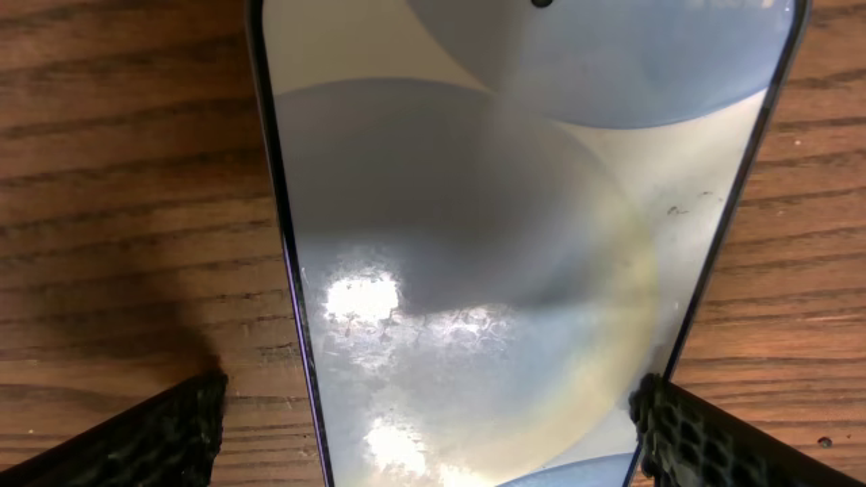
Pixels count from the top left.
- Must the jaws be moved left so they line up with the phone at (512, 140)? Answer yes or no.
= no
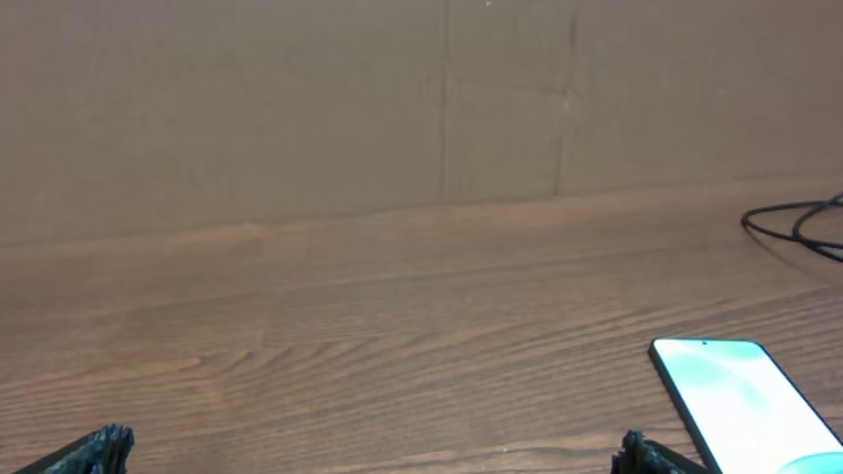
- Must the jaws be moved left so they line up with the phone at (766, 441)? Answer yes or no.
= no
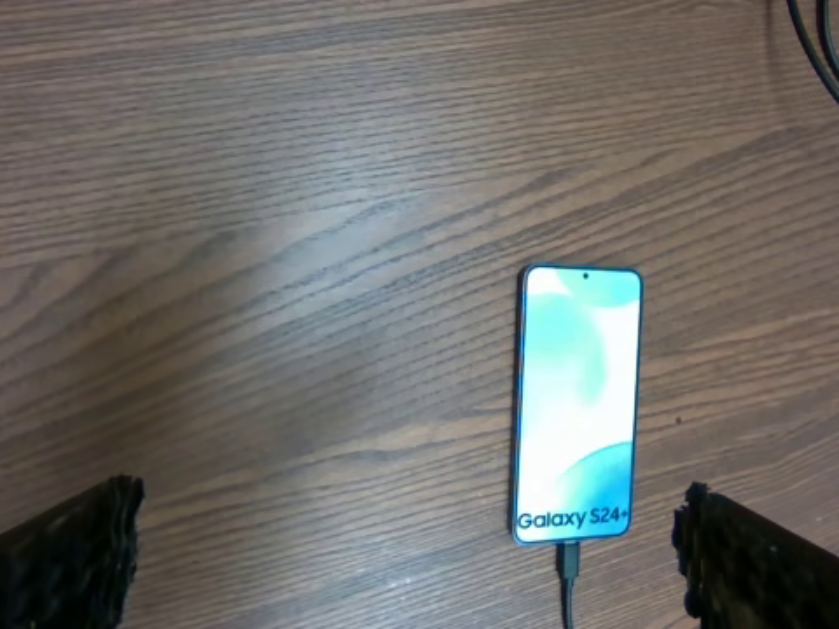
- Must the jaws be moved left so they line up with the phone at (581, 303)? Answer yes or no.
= no
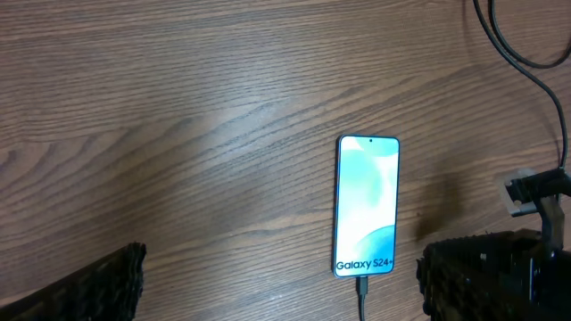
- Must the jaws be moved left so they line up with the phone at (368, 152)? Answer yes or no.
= no
